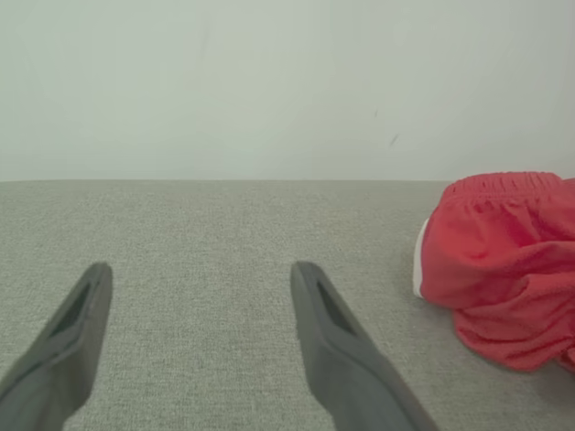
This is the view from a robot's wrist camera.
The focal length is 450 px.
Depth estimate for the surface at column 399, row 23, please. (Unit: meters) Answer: Approximately 0.620 m
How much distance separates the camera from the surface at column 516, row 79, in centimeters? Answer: Approximately 67.7 cm
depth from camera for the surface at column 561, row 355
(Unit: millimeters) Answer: Approximately 255 mm
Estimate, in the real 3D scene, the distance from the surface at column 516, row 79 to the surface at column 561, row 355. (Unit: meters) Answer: Approximately 0.517 m
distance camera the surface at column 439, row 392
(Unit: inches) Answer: Approximately 9.4 in
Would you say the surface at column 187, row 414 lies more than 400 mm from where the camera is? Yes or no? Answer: No
